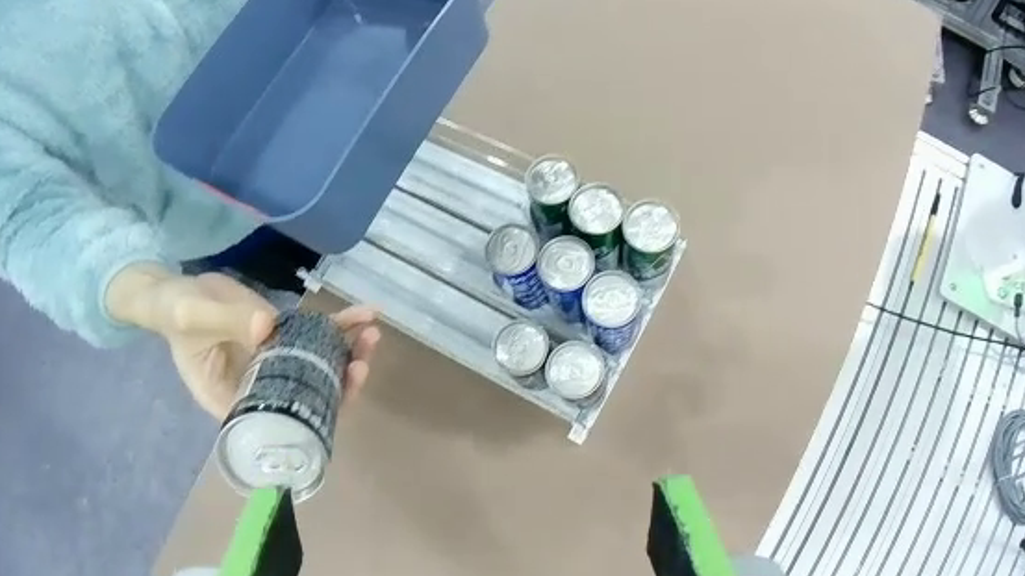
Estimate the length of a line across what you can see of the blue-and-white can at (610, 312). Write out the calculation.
True size ≈ 4.9 cm
Opposite edges: (584, 312), (640, 312)
Apparent size = 640 − 584 = 56 px
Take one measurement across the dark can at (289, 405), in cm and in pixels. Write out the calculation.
True size ≈ 4.8 cm
Opposite edges: (240, 389), (335, 421)
Apparent size = √((335 − 240)² + (421 − 389)²) = 100 px
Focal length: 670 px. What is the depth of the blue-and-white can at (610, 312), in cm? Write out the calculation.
Distance from the camera = focal length × true size ÷ apparent size = 670 × 4.9 ÷ 56 = 58.6 cm
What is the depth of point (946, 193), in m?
0.802
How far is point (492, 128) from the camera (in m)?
0.810
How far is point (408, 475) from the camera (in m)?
0.714
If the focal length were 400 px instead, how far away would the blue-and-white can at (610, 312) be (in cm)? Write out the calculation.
Distance from the camera = focal length × true size ÷ apparent size = 400 × 4.9 ÷ 56 = 35.0 cm
